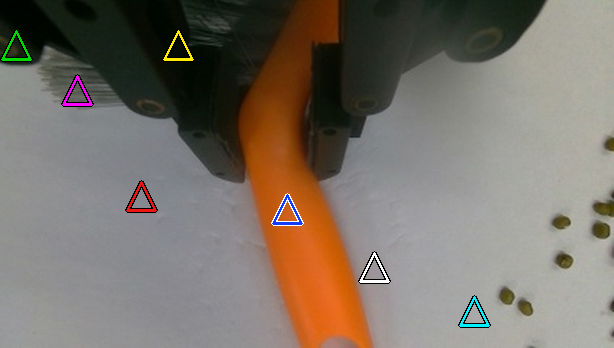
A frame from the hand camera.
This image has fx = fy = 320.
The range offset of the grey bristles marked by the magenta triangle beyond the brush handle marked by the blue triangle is 2.1 centimetres.
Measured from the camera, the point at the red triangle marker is 10.8 centimetres away.
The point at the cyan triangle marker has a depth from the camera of 11.8 centimetres.
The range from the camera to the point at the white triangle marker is 11.4 centimetres.
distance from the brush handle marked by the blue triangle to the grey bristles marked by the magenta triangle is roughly 8.3 centimetres
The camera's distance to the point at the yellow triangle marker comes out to 6.9 centimetres.
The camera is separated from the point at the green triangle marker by 5.4 centimetres.
